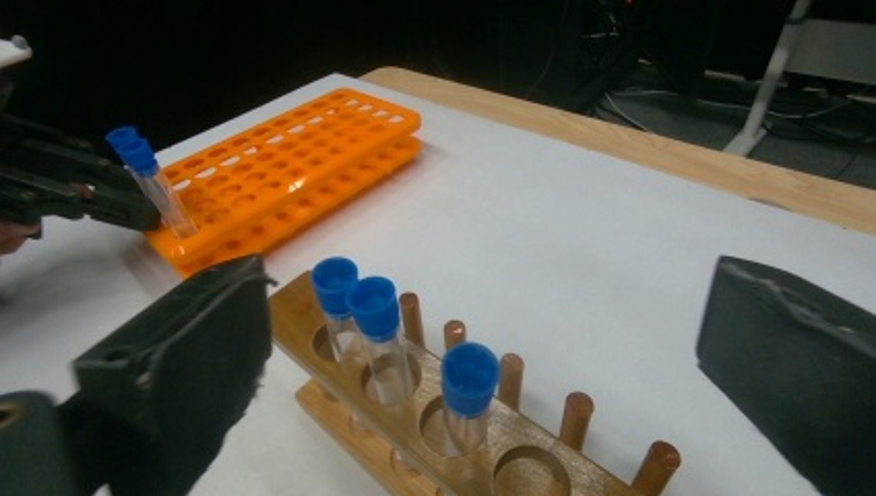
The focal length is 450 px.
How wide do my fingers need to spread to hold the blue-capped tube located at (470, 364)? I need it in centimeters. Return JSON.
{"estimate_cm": 1.2}
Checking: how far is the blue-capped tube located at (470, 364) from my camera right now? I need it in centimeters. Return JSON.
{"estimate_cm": 12.6}
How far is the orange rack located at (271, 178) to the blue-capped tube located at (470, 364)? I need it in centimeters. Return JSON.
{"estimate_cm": 28.4}
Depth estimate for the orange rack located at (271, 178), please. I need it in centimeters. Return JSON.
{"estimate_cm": 35.6}
